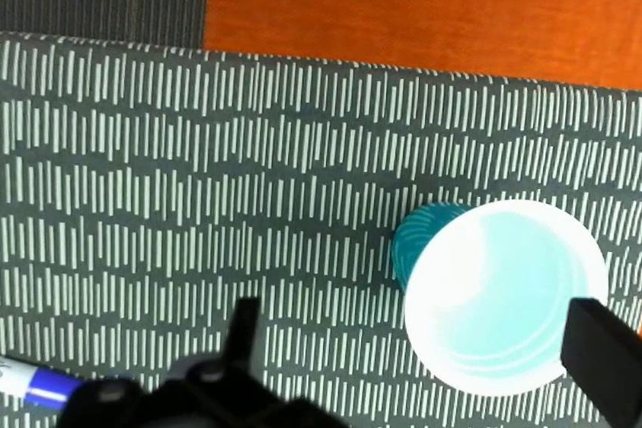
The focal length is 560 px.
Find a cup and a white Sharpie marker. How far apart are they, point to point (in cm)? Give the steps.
Cup: at (496, 261), depth ≈ 29.4 cm
White Sharpie marker: at (26, 381), depth ≈ 35.7 cm
Offset in the image plane ≈ 29.0 cm
Depth offset = 35.7 - 29.4 = 6.3 cm
Straight-line distance = √(offset in the image plane² + depth offset²) = √(29.0² + 6.3²) = 29.7 cm
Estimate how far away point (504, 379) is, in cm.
28.6
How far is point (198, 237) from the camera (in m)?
0.360
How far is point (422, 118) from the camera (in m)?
0.360
